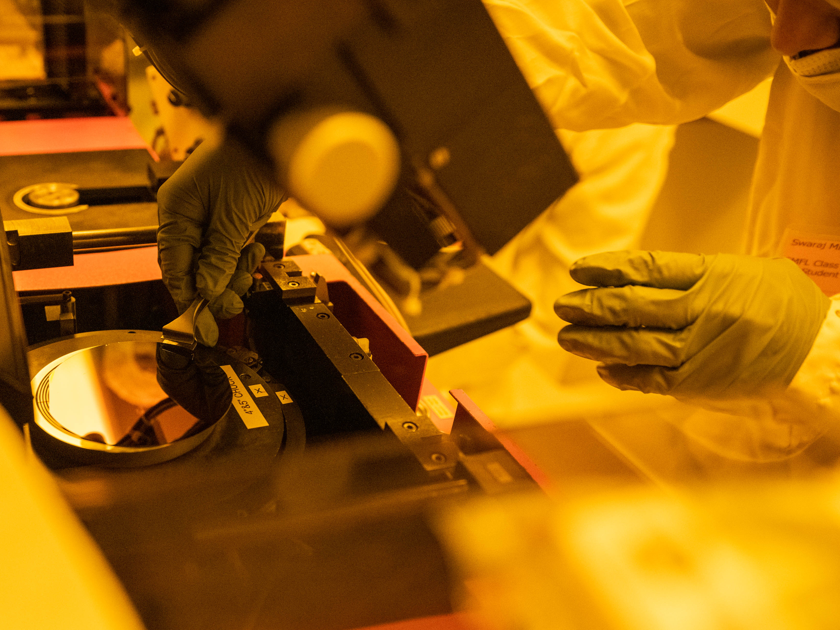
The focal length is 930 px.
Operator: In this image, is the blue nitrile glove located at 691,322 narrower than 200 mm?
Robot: Yep.
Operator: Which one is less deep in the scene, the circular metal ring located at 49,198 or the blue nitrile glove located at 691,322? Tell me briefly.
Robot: Going with the blue nitrile glove.
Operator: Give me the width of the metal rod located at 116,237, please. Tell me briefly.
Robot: 13 mm
